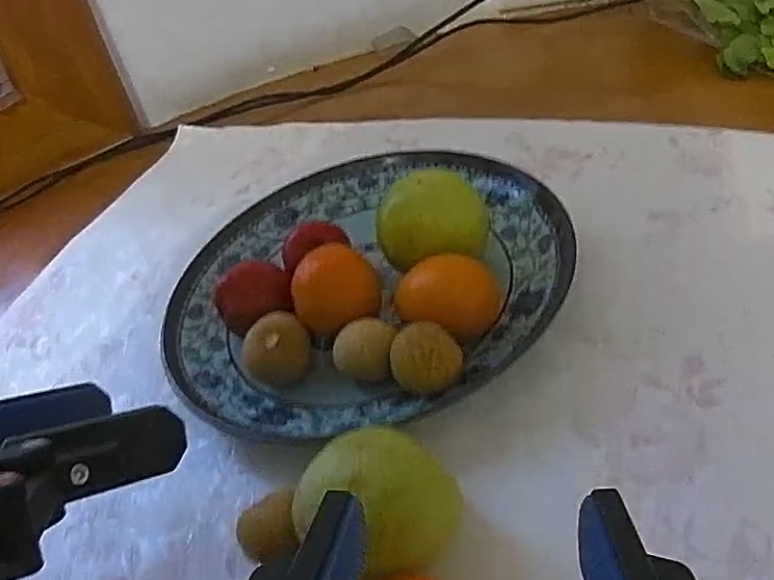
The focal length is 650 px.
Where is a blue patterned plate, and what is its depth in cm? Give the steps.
Pixel: (529, 252)
Endpoints: (164, 362), (572, 226)
Span in pixels = √((572 − 164)² + (362 − 226)²) = 430 px
True span ≈ 17.3 cm
Depth = focal length × true span / span in pixels = 650 × 17.3 / 430 = 26.2 cm
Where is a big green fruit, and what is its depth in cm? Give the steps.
Pixel: (413, 505)
Endpoints: (314, 459), (444, 547)
Span in pixels = √((444 − 314)² + (547 − 459)²) = 157 px
True span ≈ 4.1 cm
Depth = focal length × true span / span in pixels = 650 × 4.1 / 157 = 17.0 cm
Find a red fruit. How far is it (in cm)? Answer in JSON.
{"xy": [252, 289], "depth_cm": 24.1}
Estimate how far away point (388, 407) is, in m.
0.216
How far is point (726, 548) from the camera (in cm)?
17.0
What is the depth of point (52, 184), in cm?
47.4
